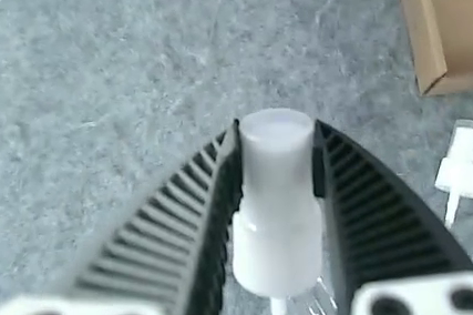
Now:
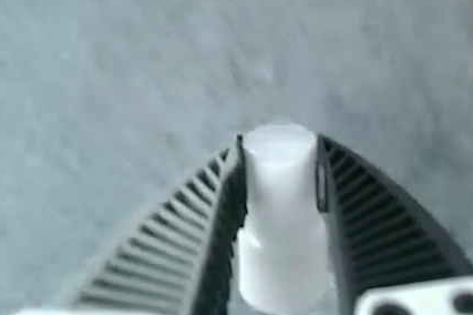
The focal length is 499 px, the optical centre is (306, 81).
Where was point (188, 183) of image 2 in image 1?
on the gripper
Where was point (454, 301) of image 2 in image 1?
on the gripper
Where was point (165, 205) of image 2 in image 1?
on the gripper
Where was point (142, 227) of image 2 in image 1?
on the gripper
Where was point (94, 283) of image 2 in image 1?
on the gripper
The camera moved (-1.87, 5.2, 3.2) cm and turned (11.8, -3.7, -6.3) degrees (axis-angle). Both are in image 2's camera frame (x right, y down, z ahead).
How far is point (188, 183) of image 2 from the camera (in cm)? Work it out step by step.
In image 1: it moves with the camera, so can't triangulate
Depth ≈ 11.1 cm
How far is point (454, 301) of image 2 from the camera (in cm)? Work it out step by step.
In image 1: it moves with the camera, so can't triangulate
Depth ≈ 7.6 cm
